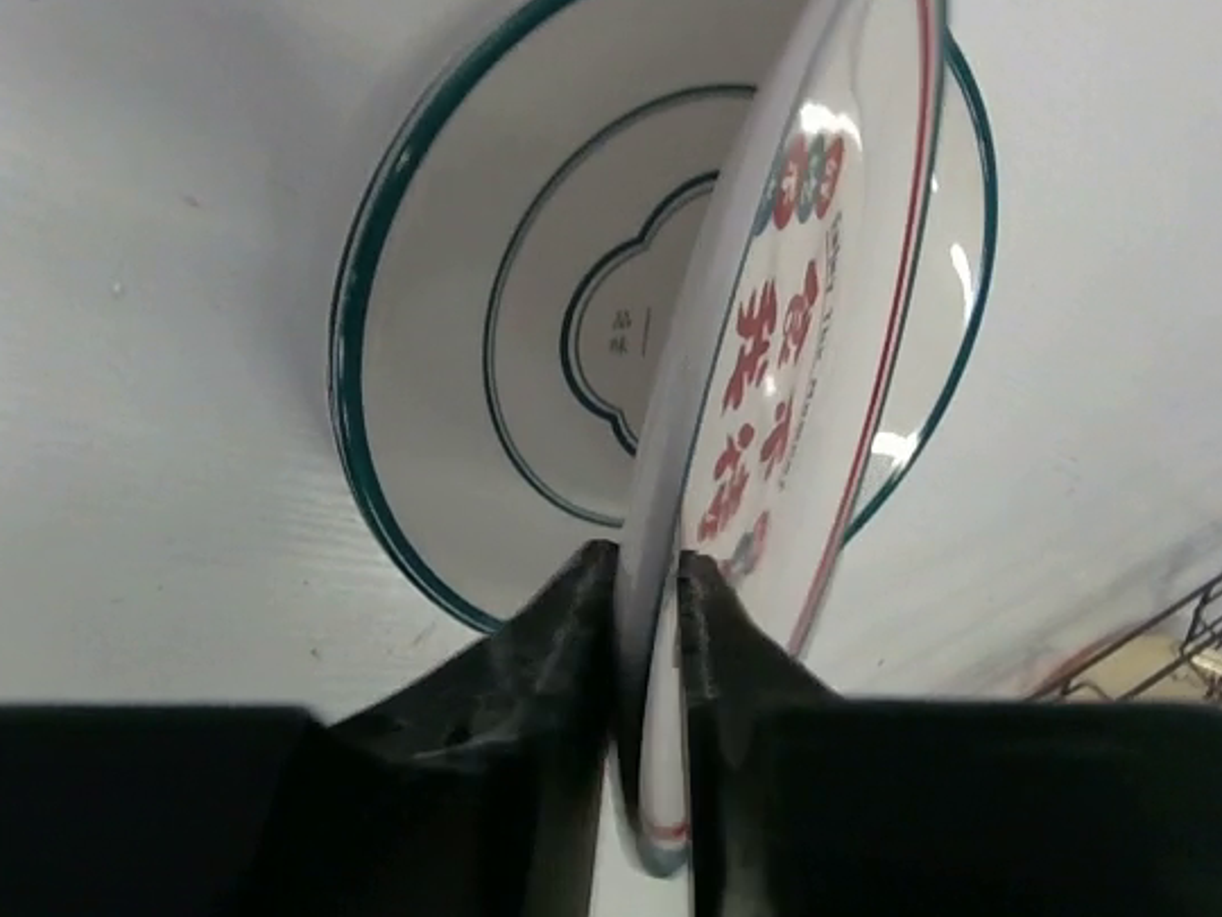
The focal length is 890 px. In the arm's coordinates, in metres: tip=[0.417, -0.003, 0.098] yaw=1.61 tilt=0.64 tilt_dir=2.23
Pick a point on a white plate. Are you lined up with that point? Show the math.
White plate: pixel (528, 223)
Spot straight below the gripper: (479, 391)
Offset right in the picture ≈ 0.014 m
Offset up in the picture ≈ 0.037 m
Picture right, in the arm's axes = (cos(yaw), sin(yaw)) = (cos(1.61), sin(1.61)) = (-0.039, 0.999)
Picture up, in the arm's axes = (-sin(yaw), cos(yaw)) = (-0.999, -0.039)
Move = offset right × picture right + offset up × picture up = 0.014 × (-0.039, 0.999) + 0.037 × (-0.999, -0.039) = (-0.038, 0.013) m
New position = tip + move = (0.417, -0.003) + (-0.038, 0.013) = (0.379, 0.010) m
Distance to move = √((-0.038)² + 0.013²) = 0.040 m
Lined up (within 0.02 m)? 0.040 ≥ 0.02, so no
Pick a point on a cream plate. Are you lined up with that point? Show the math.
Cream plate: pixel (804, 284)
Spot straight below the gripper: (479, 391)
Offset right in the picture ≈ 0.055 m
Offset up in the picture ≈ 0.031 m
Picture right, in the arm's axes = (cos(yaw), sin(yaw)) = (cos(1.61), sin(1.61)) = (-0.039, 0.999)
Picture up, in the arm's axes = (-sin(yaw), cos(yaw)) = (-0.999, -0.039)
Move = offset right × picture right + offset up × picture up = 0.055 × (-0.039, 0.999) + 0.031 × (-0.999, -0.039) = (-0.033, 0.054) m
New position = tip + move = (0.417, -0.003) + (-0.033, 0.054) = (0.384, 0.051) m
Distance to move = √((-0.033)² + 0.054²) = 0.063 m
Lined up (within 0.02 m)? 0.063 ≥ 0.02, so no
